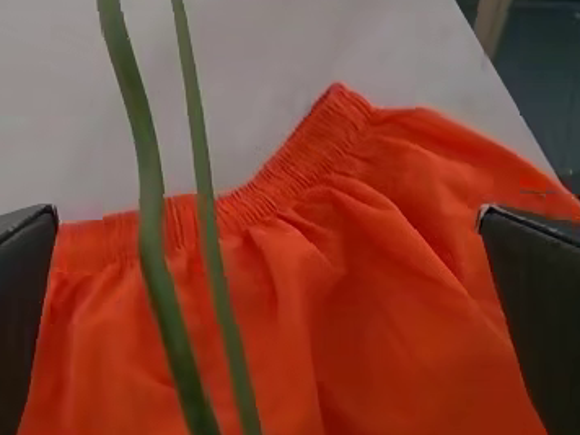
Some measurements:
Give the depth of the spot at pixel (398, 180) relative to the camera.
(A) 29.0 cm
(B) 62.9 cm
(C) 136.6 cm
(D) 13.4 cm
A
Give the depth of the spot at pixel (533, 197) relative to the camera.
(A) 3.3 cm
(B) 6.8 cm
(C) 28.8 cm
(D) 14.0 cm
C
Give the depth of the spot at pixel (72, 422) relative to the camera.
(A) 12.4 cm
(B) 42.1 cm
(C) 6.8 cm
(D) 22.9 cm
D
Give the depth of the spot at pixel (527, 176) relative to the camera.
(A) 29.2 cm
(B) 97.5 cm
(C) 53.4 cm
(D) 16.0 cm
A
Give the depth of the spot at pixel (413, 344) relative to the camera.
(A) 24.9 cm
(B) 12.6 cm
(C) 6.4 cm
A
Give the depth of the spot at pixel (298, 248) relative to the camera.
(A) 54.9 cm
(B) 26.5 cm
B
